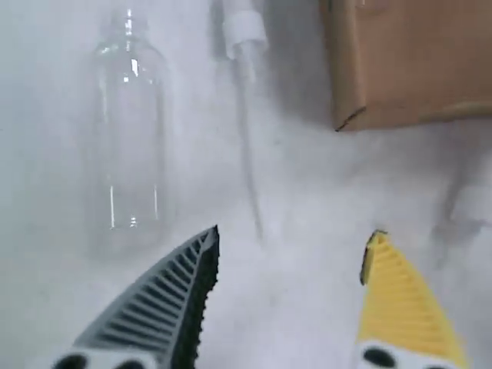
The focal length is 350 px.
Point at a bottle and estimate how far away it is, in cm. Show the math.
Pixel: (125, 145)
Opposite edges: (91, 127), (164, 127)
Apparent size = 164 − 91 = 73 px
Physical size ≈ 4.3 cm
Distance = focal length × physical size ÷ apparent size = 350 × 4.3 ÷ 73 = 20.6 cm
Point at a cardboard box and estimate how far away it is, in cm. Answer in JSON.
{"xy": [410, 61], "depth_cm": 18.5}
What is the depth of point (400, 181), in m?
0.18
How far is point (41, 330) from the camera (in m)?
0.20
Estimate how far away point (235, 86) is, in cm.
19.4
